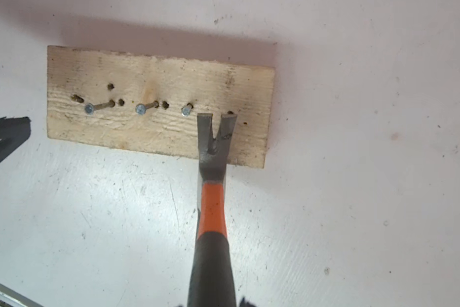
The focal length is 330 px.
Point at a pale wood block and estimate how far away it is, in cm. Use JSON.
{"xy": [220, 87], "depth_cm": 27.7}
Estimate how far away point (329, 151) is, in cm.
30.9
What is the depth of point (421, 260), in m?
0.311
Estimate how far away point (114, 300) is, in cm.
37.0
